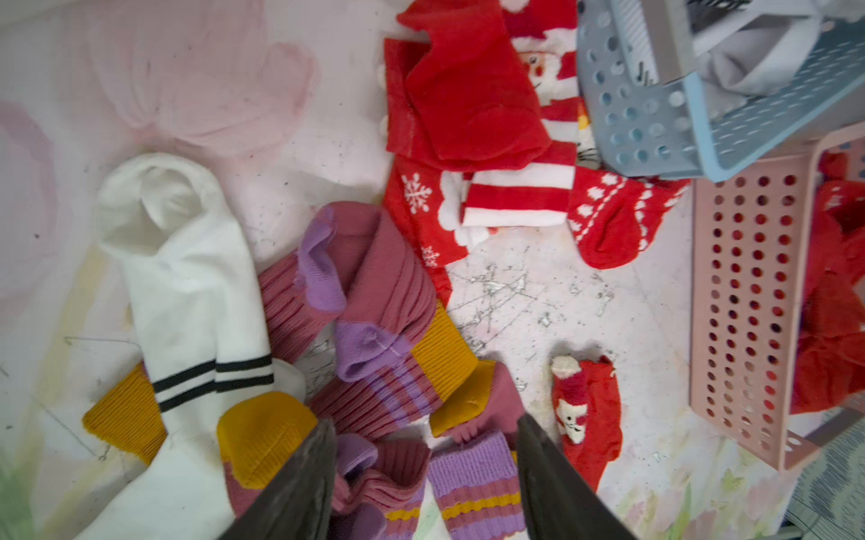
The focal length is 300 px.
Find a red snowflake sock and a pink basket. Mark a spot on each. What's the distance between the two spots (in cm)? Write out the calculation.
Red snowflake sock: at (617, 207), depth ≈ 25.1 cm
Pink basket: at (752, 212), depth ≈ 25.8 cm
Difference in the image plane ≈ 12.1 cm
Depth difference = 25.8 - 25.1 = 0.7 cm
Straight-line distance = √(difference in the image plane² + depth difference²) = √(12.1² + 0.7²) = 12.1 cm
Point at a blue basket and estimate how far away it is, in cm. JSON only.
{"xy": [656, 133], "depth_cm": 20.2}
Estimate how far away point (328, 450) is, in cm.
8.8
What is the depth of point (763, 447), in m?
0.292
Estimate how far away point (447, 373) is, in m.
0.241
